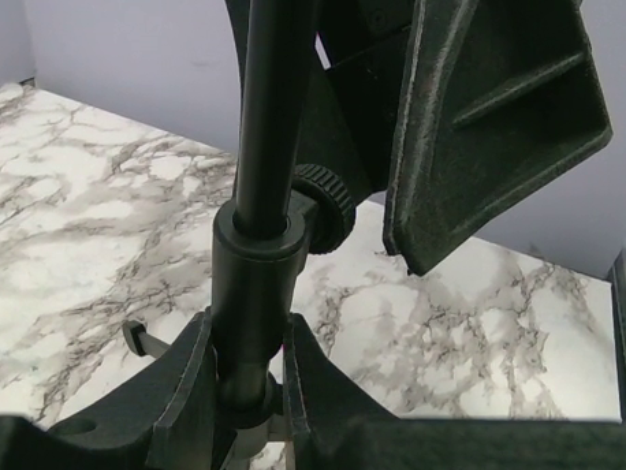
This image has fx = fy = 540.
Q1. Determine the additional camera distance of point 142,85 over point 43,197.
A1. 19.5 centimetres

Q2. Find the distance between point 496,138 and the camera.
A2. 13.8 centimetres

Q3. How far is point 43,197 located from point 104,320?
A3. 17.6 centimetres

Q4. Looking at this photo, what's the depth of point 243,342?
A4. 11.8 centimetres

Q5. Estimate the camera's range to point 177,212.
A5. 48.2 centimetres

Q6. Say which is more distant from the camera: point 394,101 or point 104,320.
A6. Point 104,320

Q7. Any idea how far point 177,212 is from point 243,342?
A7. 38.2 centimetres

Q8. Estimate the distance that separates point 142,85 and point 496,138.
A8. 60.6 centimetres

